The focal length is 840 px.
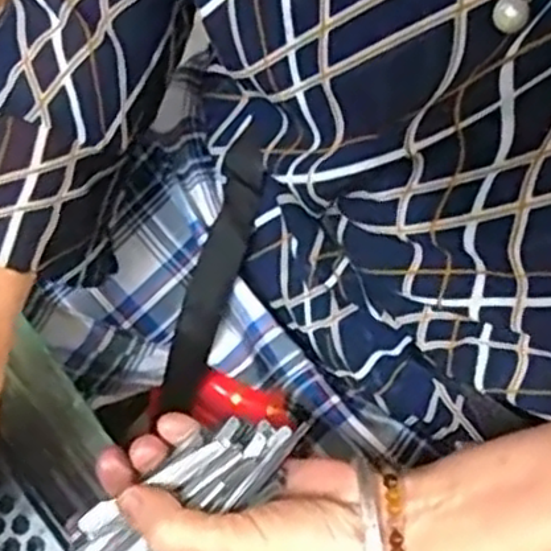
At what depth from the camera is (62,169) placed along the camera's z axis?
360 mm

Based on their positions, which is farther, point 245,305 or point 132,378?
point 132,378

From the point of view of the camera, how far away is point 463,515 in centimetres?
33.0

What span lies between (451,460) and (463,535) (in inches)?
1.36

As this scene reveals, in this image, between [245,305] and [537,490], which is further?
[245,305]

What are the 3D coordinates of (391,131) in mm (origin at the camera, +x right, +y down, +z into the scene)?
(40, -49, 288)

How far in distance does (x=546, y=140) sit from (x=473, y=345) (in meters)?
0.14

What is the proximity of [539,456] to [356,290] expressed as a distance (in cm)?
12.5

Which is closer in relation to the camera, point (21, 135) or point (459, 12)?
point (459, 12)

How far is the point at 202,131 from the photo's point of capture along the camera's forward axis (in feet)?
1.67

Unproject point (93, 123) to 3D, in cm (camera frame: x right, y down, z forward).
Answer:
(-8.0, -6.7, 36.6)

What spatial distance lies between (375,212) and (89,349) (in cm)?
27.2

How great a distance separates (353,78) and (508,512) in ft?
0.58

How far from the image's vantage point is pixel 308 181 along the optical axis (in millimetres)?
332

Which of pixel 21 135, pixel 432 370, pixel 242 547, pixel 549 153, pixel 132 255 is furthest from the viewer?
pixel 132 255

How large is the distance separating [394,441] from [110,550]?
0.18m

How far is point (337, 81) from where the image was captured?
0.30 metres

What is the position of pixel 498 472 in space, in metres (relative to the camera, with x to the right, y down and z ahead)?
(0.090, 0.079, 0.340)

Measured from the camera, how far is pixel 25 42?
357 mm

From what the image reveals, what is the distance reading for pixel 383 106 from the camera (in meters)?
0.29

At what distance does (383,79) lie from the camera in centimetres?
28.4

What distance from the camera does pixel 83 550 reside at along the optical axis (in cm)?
35.4

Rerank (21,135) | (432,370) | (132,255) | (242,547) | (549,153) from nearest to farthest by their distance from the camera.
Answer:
(549,153) < (242,547) < (21,135) < (432,370) < (132,255)
